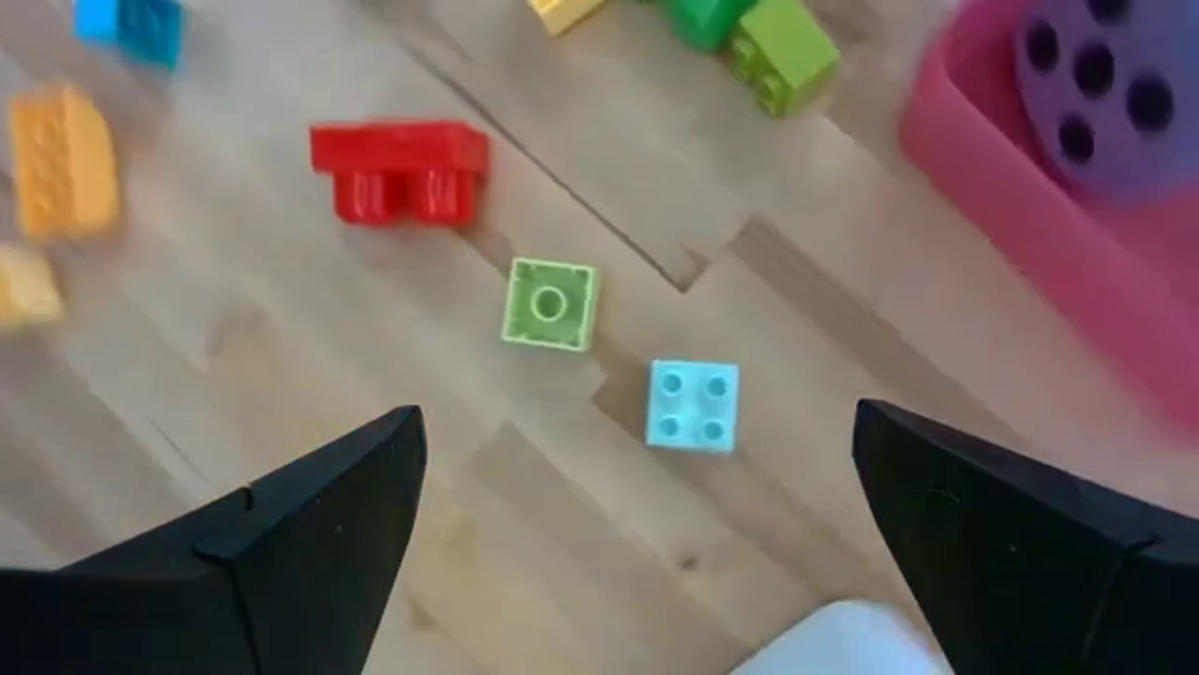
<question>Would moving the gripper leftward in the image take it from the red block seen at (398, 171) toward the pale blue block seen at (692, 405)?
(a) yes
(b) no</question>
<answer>(b)</answer>
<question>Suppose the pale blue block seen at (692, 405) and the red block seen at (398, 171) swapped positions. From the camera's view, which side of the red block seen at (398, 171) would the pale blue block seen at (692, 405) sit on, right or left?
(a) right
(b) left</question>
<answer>(b)</answer>
